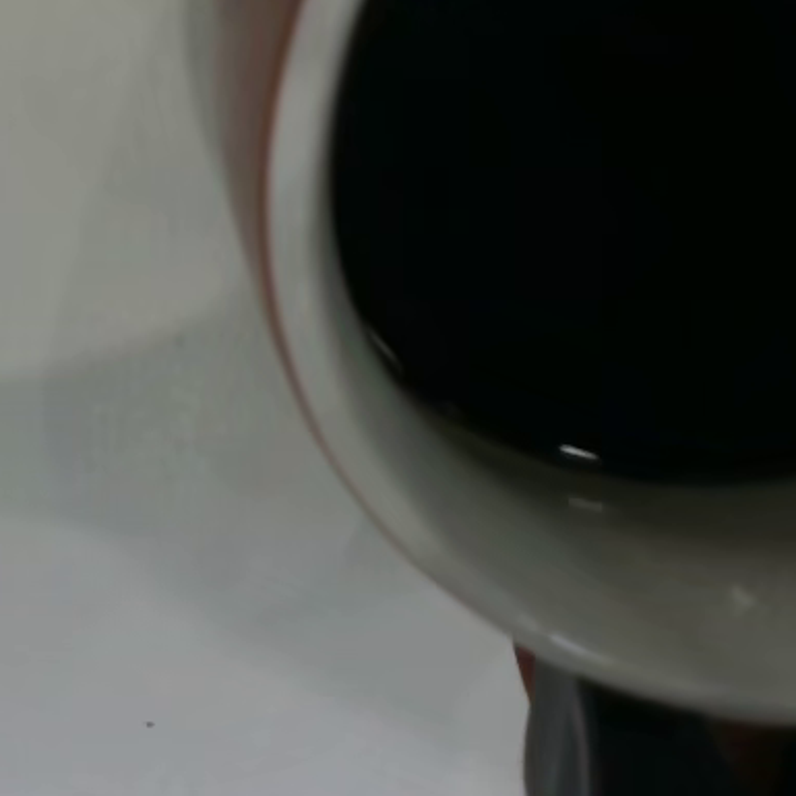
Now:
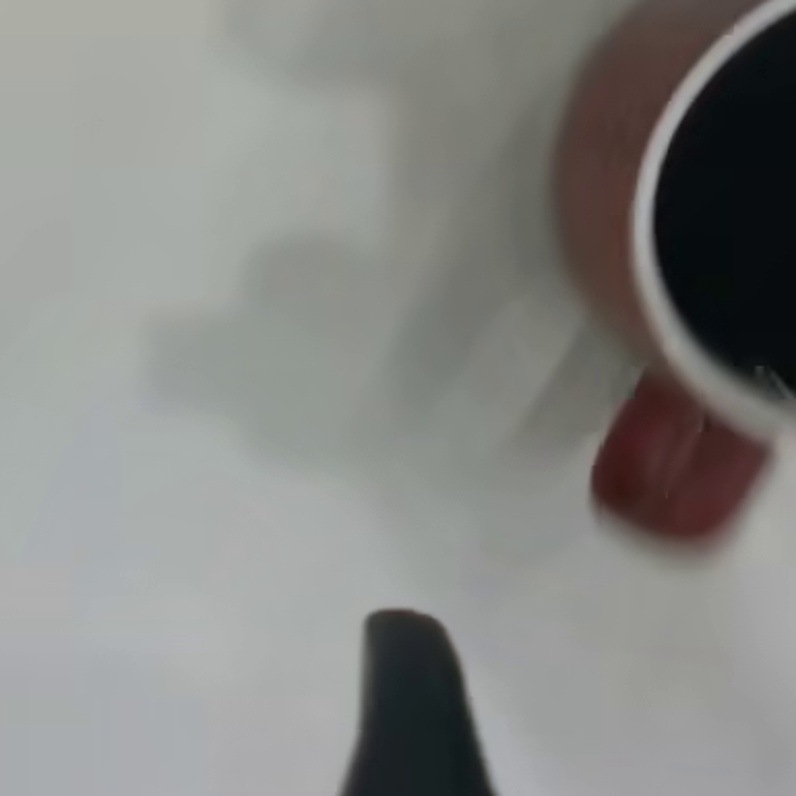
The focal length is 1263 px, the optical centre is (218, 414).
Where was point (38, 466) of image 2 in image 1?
out of view
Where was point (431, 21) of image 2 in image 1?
out of view
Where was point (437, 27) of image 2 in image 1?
out of view
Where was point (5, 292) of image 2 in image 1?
out of view
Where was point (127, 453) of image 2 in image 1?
out of view
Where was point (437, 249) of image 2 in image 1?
out of view
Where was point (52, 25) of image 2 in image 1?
out of view
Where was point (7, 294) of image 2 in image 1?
out of view
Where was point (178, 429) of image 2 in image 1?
out of view
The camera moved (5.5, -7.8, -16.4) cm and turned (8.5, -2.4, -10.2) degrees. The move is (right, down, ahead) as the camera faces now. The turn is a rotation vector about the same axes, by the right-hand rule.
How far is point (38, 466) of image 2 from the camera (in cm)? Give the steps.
In image 1: out of view, so can't triangulate
Depth by eye ~ 33.3 cm
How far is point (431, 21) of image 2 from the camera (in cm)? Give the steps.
In image 1: out of view, so can't triangulate
Depth by eye ~ 28.4 cm
